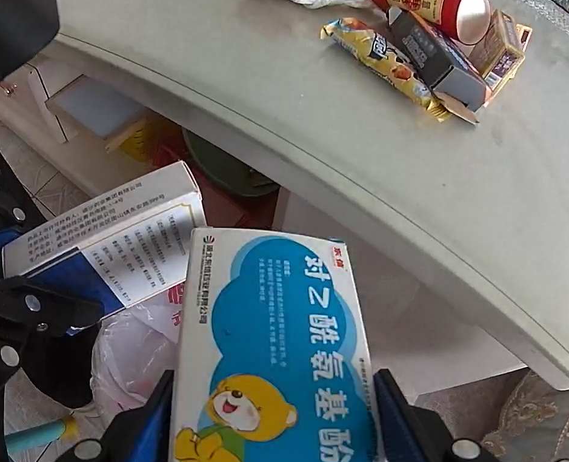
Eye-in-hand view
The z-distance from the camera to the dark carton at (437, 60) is 8.3 inches.
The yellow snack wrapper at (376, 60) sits 9.1 inches from the camera.
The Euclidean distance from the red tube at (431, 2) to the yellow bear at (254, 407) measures 11.6 inches.
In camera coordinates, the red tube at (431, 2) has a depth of 9.2 inches.
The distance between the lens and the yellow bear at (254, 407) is 3.6 inches.
